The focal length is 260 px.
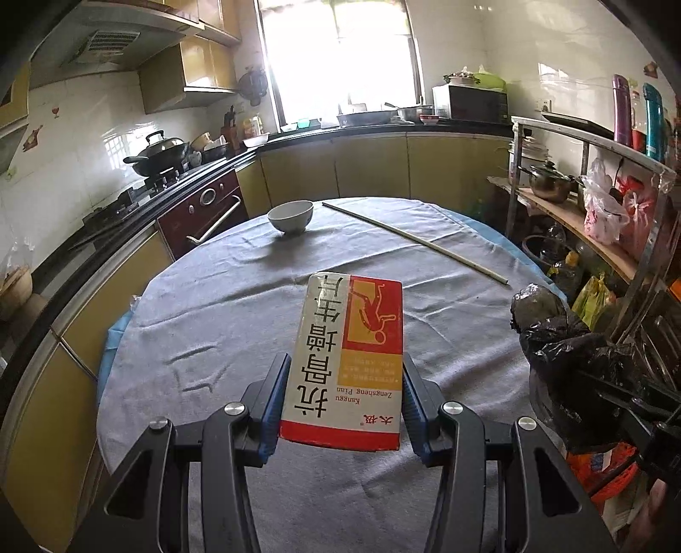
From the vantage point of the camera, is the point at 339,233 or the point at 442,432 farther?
the point at 339,233

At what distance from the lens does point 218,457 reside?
0.182ft

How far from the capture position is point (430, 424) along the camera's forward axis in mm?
73

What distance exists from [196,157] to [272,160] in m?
0.544

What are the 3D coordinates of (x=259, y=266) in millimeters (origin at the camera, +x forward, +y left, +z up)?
(516, 164, 53)

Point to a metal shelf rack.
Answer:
[598,140]

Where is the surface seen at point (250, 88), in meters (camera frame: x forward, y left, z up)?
(1.429, 0.672, 1.527)

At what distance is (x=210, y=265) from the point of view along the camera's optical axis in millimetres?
564

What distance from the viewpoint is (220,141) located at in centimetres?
138.9

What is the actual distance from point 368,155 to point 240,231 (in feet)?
3.188

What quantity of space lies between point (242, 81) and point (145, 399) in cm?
211.8

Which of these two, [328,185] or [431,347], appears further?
[328,185]

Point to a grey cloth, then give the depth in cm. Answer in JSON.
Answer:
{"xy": [238, 306], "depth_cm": 42.5}

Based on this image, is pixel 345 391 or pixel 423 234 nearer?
pixel 345 391

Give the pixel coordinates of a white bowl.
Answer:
(292, 215)

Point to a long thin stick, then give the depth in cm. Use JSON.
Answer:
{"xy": [413, 238], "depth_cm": 51.5}

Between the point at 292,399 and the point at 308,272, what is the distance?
391mm

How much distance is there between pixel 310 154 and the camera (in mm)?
1331

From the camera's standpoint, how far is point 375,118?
4.195 ft

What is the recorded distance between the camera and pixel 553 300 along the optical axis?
0.385ft

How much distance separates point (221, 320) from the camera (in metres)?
0.402
